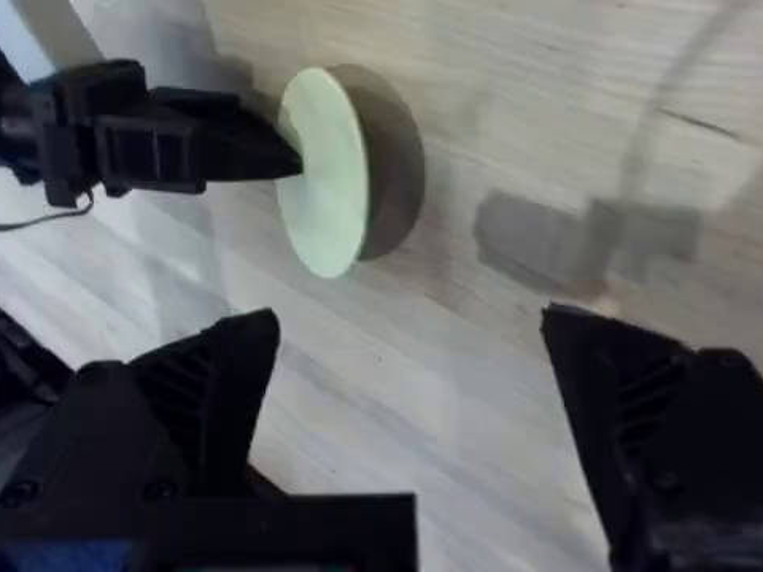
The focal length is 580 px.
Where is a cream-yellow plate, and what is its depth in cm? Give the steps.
Location: (323, 196)
Endpoints: (322, 70), (322, 277)
Size in the image = 277 - 70 = 207 px
True size: about 11.5 cm
Depth = focal length * true size / size in the image = 580 * 11.5 / 207 = 32.2 cm
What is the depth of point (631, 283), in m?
0.269
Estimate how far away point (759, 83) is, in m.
0.219
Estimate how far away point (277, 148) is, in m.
0.339
